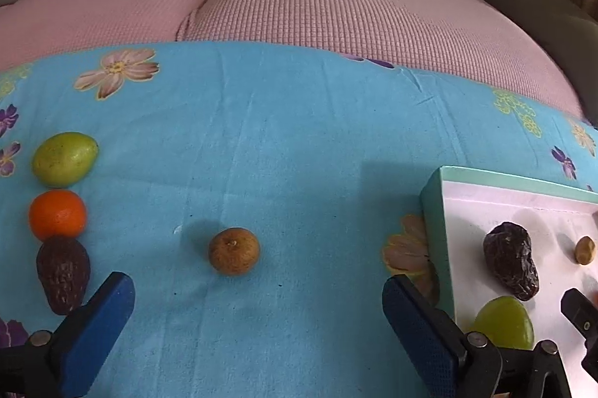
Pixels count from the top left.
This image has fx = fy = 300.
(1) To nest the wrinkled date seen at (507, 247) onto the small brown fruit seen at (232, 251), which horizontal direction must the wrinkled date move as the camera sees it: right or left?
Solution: left
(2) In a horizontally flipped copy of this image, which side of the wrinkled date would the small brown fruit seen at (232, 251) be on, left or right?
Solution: right
